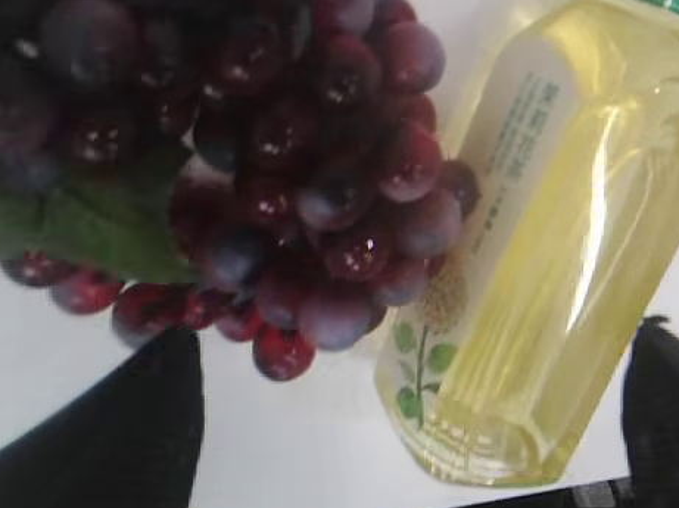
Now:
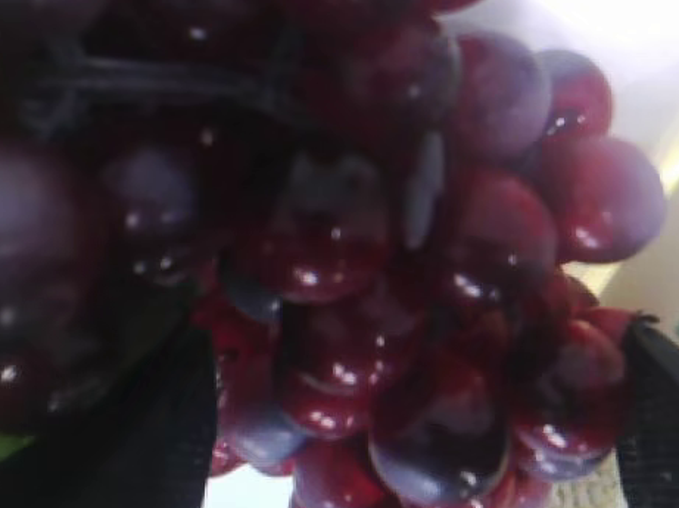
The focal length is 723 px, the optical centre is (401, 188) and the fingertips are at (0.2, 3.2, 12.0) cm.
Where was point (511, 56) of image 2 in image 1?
out of view
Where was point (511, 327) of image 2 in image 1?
[370, 133]
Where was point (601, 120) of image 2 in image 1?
[404, 17]
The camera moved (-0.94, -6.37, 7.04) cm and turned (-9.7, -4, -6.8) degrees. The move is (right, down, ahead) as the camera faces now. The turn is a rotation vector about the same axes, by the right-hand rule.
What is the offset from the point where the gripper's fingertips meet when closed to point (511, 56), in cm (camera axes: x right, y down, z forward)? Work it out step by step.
Match in image 1: out of view, so can't triangulate
Depth ≈ 10.2 cm
Right of the camera = (x - centre x) × depth / focal length = (511 - 401) × 10.2 / 723 = 1.6 cm
Down from the camera = (y - centre y) × depth / focal length = (56 - 188) × 10.2 / 723 = -1.9 cm
Offset = (right, down, depth) - fingertips = (1.6, -1.9, 10.2) - (0.2, 3.2, 12.0) = (1.4, -5.1, -1.8) cm
Between the fingers? no
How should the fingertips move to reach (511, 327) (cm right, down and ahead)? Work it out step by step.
Match in image 1: (370, 133)
Lens distortion: small
With the camera's turn undone = (370, 133) rotated by (9.7, 4, 6.8) degrees = (435, 7)
Disparity in y = 7 - 327 = -320 px
Pixels from centre = 7 - 188 = -181 px
Depth = (focal length × move down - pixels from centre × move ahead) / disparity = (723 × (-6.37) - (-181) × 7.04) / (-320) = (-4605.51 - (-1274.24)) / (-320) = -3331.27 / (-320) = 10.4 cm
Right of the camera = (x - centre x) × depth / focal length = (511 - 401) × 10.4 / 723 = 1.6 cm
Down from the camera = (y - centre y) × depth / focal length = (327 - 188) × 10.4 / 723 = 2.0 cm
Offset = (right, down, depth) - fingertips = (1.6, 2.0, 10.4) - (0.2, 3.2, 12.0) = (1.4, -1.2, -1.6) cm
Between the fingers? maybe
